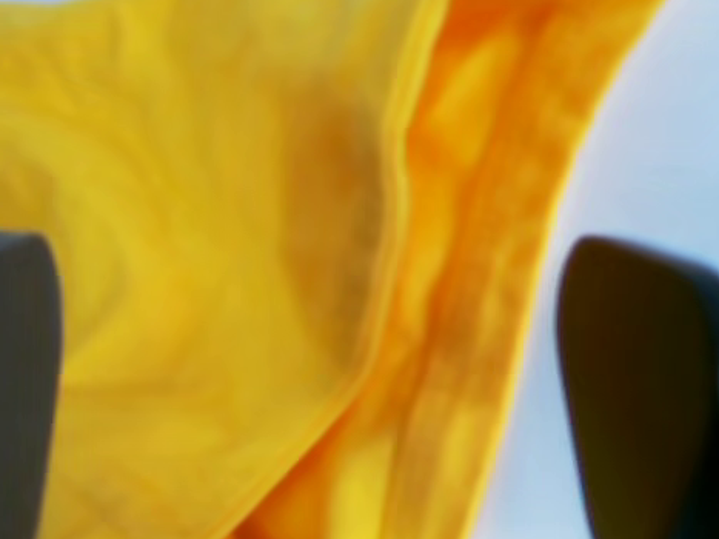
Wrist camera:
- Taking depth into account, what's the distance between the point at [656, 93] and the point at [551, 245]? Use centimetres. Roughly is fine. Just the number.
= 3
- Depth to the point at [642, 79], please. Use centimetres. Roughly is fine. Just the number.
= 14
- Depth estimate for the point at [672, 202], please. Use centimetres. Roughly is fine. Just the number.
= 14
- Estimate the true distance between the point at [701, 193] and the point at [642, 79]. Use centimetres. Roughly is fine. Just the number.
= 2
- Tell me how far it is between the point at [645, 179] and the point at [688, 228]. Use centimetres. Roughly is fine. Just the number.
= 1
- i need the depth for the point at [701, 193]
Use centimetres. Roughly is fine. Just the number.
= 13
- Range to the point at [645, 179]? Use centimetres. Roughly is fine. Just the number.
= 14
